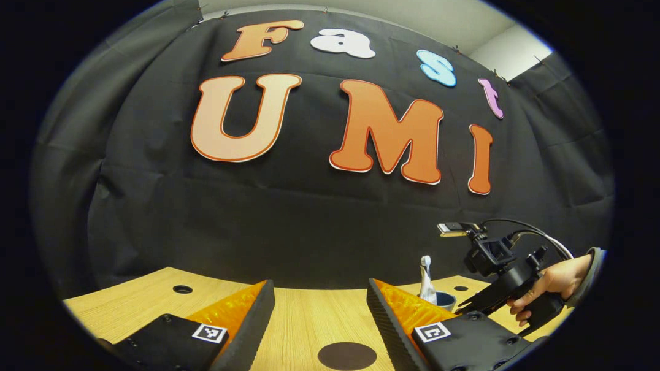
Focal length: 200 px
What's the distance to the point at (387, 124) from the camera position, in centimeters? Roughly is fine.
about 55 centimeters
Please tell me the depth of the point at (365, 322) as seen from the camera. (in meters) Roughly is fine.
about 0.34 meters
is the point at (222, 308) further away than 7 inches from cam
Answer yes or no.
no
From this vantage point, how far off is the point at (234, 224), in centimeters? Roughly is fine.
about 48 centimeters
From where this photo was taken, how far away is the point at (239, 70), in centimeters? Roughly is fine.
about 50 centimeters
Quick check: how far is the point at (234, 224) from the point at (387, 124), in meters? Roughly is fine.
about 0.55 meters
